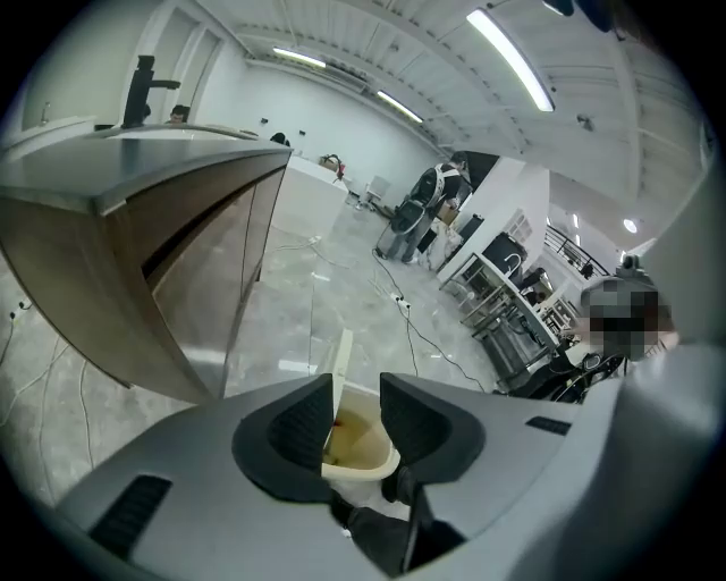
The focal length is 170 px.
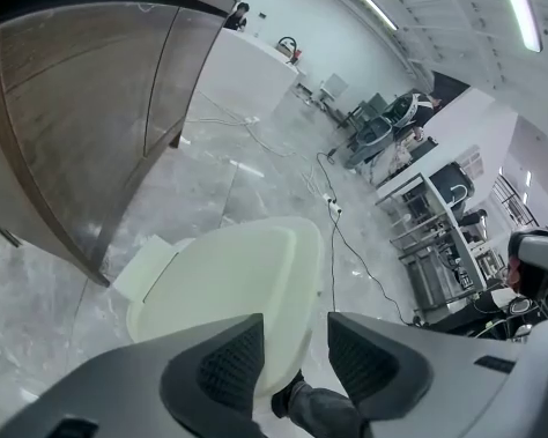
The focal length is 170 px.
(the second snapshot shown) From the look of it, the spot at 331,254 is 1.11 m from the camera.
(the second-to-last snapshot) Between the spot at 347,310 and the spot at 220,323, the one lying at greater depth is the spot at 347,310.
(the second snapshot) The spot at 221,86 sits 1.29 m from the camera.
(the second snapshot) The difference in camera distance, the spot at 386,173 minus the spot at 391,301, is 1.22 m.
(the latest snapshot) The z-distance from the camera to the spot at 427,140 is 2.27 m.
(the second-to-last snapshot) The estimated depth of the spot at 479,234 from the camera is 2.33 m.
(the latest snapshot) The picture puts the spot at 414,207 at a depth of 2.12 m.
